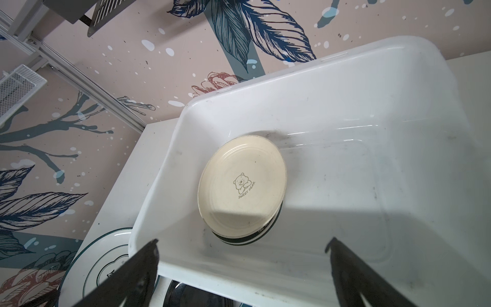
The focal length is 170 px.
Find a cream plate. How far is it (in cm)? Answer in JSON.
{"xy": [243, 181], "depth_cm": 35.7}
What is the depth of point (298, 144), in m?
0.39
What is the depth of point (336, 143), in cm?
35.0
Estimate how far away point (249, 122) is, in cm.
40.6
